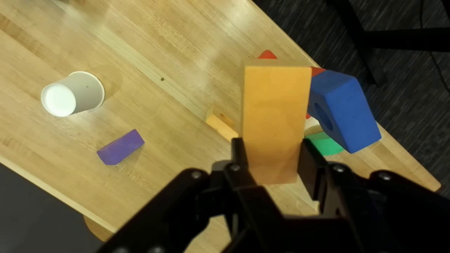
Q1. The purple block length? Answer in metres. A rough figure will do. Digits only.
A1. 0.09

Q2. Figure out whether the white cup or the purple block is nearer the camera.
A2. white cup

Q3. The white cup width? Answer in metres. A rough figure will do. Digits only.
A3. 0.07

